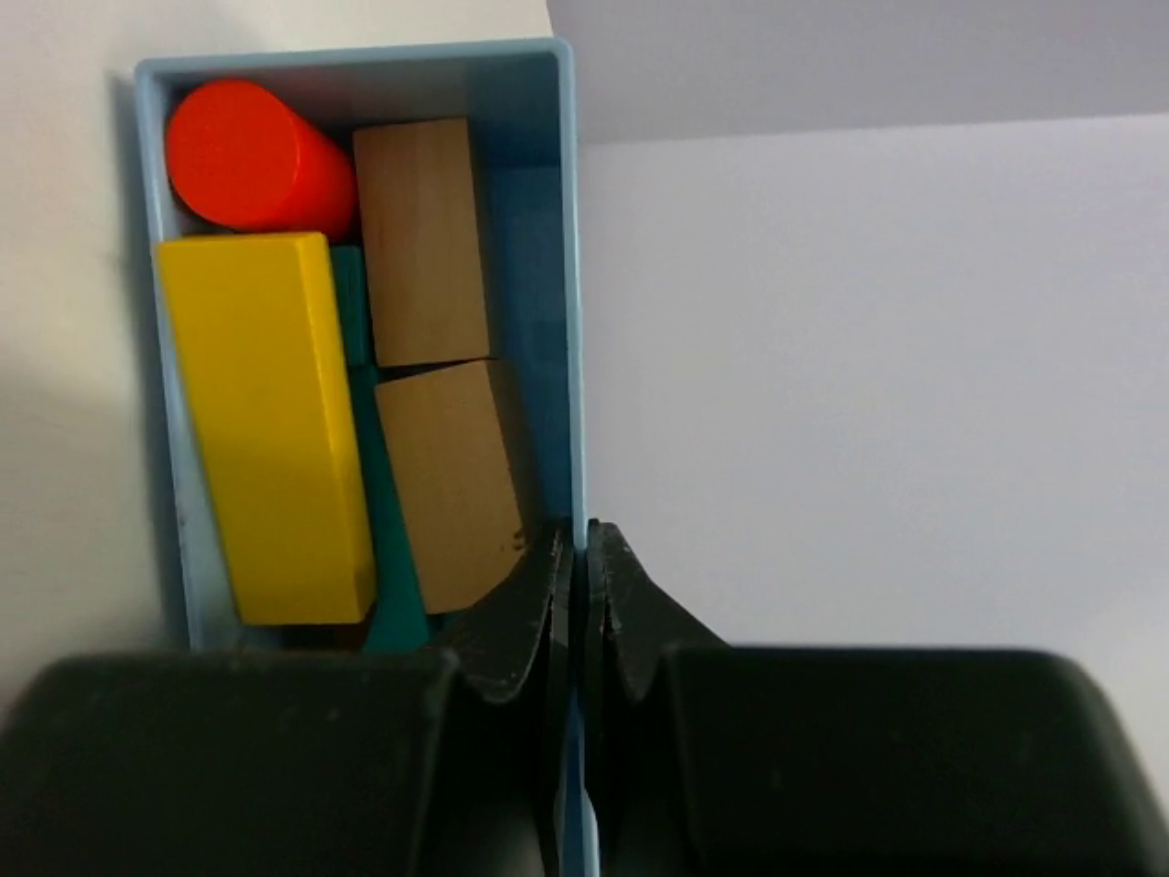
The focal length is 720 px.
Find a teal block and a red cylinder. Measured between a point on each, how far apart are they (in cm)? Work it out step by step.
Teal block: at (347, 256), depth ≈ 13.5 cm
Red cylinder: at (249, 165), depth ≈ 11.9 cm
Offset across the image ≈ 1.6 cm
Depth offset = 13.5 − 11.9 = 1.6 cm
Distance = √(offset across the image² + depth offset²) = √(1.6² + 1.6²) = 2.3 cm
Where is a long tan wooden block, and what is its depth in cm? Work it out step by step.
Location: (415, 169)
Edges: (412, 122), (437, 362)
Size in pixels = √((437 − 412)² + (362 − 122)²) = 241 px
Actual size ≈ 4.6 cm
Distance = focal length × actual size / size in pixels = 720 × 4.6 / 241 = 13.7 cm
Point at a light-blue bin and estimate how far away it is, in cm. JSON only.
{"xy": [508, 86], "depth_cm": 12.6}
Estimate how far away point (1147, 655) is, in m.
0.58
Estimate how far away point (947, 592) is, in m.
0.60
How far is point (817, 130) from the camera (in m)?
0.70
